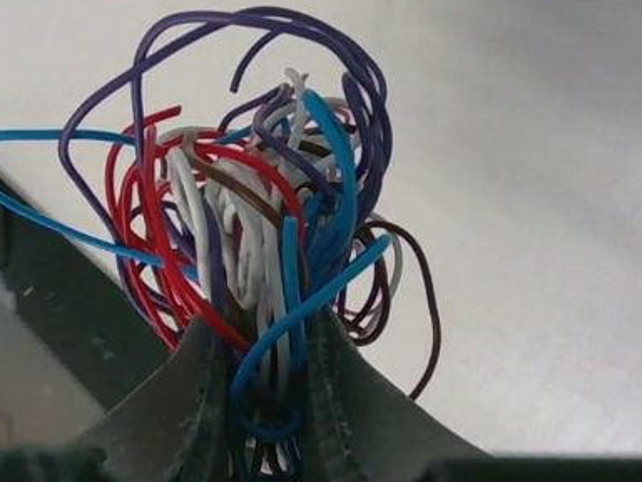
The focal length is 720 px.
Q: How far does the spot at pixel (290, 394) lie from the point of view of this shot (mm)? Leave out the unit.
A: 122
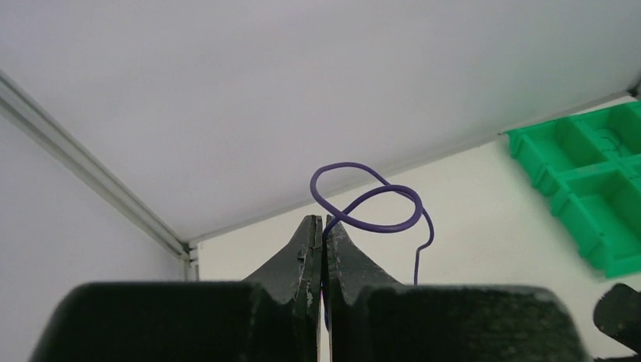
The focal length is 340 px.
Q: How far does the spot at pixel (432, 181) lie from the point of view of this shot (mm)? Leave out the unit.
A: 757
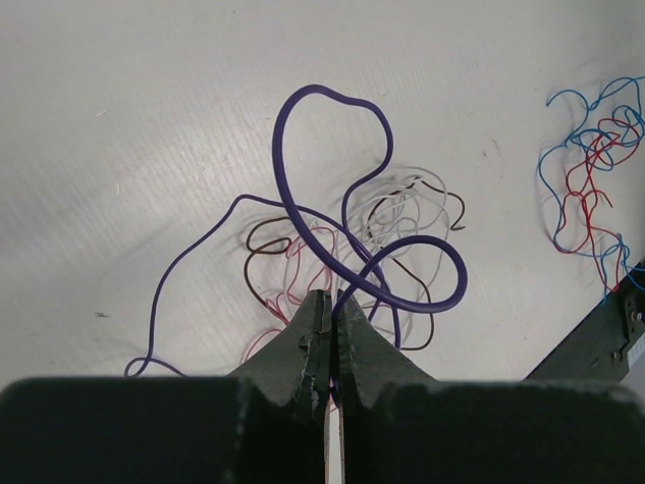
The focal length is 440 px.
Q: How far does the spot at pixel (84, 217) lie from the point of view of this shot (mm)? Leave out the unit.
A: 229
